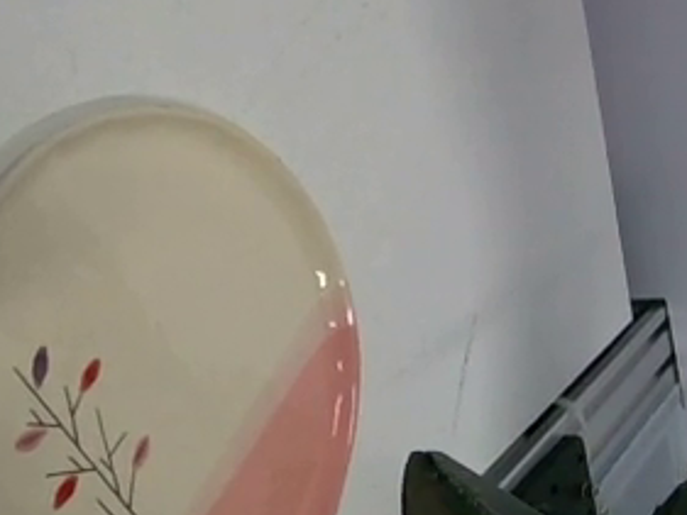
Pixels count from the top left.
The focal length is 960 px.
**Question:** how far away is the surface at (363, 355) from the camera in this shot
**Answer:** About 0.456 metres

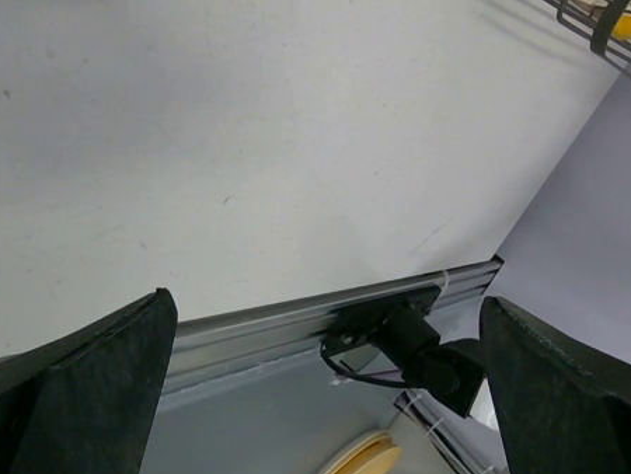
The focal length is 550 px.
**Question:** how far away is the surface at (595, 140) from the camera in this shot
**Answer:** About 0.743 metres

